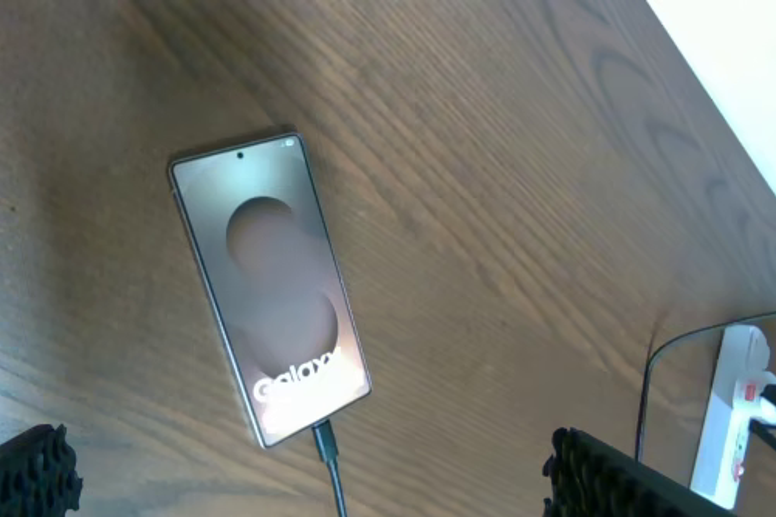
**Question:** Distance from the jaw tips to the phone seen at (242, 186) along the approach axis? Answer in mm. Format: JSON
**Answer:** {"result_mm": 189}

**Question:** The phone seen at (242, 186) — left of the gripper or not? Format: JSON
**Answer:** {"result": true}

